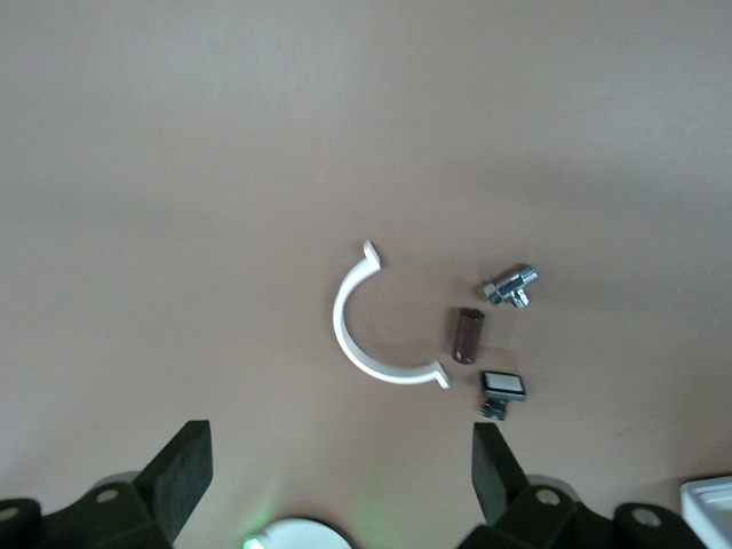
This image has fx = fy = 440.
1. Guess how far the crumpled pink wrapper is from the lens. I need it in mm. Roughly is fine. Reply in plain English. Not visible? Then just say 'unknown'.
unknown
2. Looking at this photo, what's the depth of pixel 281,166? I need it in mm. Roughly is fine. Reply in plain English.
Pixel 281,166 sits 484 mm from the camera.
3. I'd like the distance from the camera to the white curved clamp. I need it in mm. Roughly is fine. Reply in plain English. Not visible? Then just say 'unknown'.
The z-distance from the camera to the white curved clamp is 539 mm.
